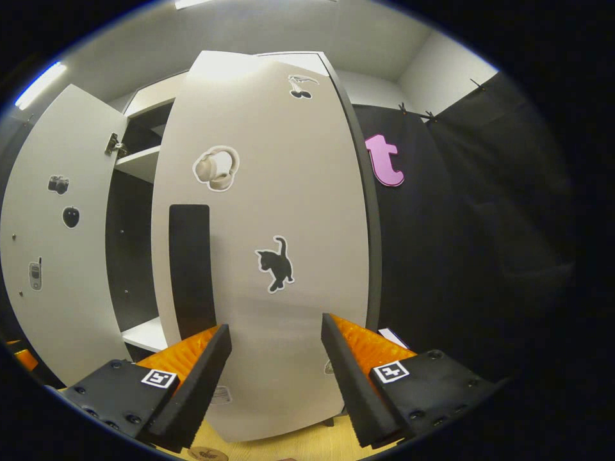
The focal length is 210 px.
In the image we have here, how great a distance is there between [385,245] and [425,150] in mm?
618

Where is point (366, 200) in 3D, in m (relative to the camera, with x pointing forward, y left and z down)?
(0.250, -0.075, -0.042)

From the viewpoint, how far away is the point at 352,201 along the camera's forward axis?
9.60 inches

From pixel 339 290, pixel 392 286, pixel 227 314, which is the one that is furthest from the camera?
pixel 392 286

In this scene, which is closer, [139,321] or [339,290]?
[339,290]

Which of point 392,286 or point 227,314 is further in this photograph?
point 392,286

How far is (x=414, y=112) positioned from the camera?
918mm

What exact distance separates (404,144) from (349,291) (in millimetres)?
972

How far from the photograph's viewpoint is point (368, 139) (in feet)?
2.838

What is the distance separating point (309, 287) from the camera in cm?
22.0

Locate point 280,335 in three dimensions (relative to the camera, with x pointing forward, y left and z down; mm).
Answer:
(207, 26, 138)

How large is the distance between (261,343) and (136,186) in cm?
54.1

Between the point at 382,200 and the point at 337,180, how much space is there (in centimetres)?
66.1

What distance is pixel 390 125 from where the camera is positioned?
888 mm

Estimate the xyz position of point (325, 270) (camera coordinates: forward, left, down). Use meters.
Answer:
(0.226, -0.021, 0.051)

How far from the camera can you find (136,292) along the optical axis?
1.265 ft

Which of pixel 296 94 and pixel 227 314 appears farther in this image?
pixel 296 94

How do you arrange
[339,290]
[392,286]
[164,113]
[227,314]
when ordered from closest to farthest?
[227,314]
[339,290]
[164,113]
[392,286]

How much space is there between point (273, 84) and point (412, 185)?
0.804m

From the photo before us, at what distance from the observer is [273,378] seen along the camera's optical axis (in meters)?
0.198

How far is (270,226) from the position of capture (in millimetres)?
219

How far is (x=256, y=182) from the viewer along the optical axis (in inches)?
8.72

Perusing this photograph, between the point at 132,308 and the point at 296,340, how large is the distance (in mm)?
471
